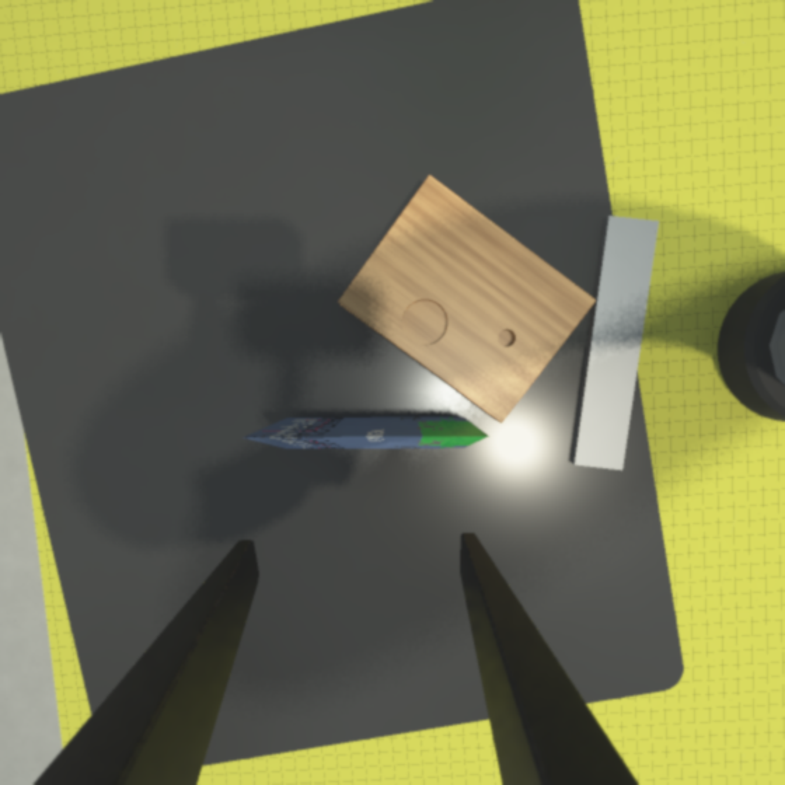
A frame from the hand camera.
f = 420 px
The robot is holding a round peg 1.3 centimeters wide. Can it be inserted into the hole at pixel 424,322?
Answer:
yep
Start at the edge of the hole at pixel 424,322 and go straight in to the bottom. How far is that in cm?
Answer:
0.5 centimeters
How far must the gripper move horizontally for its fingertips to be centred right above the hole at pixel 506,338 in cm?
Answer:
10.2 centimeters
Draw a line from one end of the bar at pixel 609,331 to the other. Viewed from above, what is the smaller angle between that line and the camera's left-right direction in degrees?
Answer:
84°
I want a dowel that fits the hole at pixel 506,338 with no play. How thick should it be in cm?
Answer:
1.0 centimeters
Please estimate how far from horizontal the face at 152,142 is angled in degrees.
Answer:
0°
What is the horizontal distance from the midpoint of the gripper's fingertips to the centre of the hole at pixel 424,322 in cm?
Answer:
8.5 centimeters
